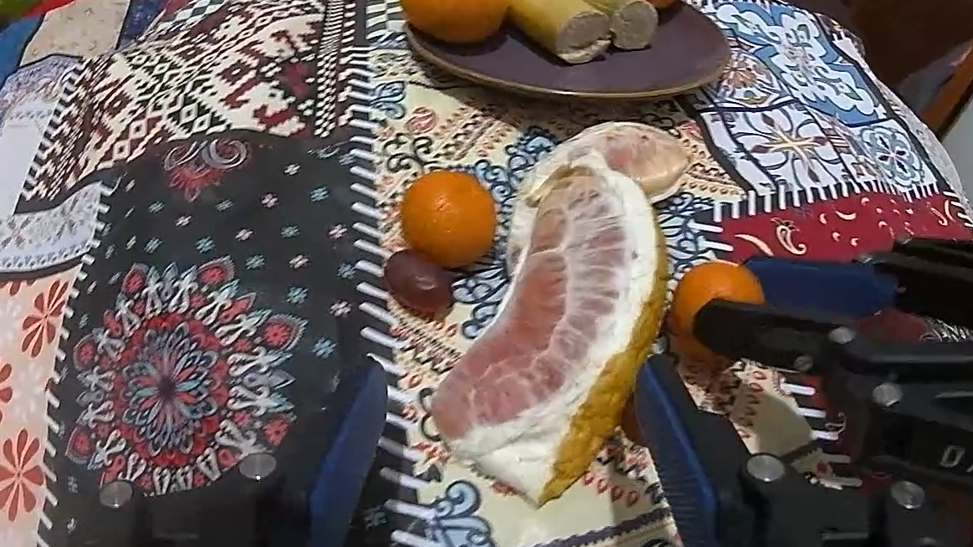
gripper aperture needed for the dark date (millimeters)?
18 mm
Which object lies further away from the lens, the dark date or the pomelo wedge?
The dark date
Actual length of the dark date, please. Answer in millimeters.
28 mm
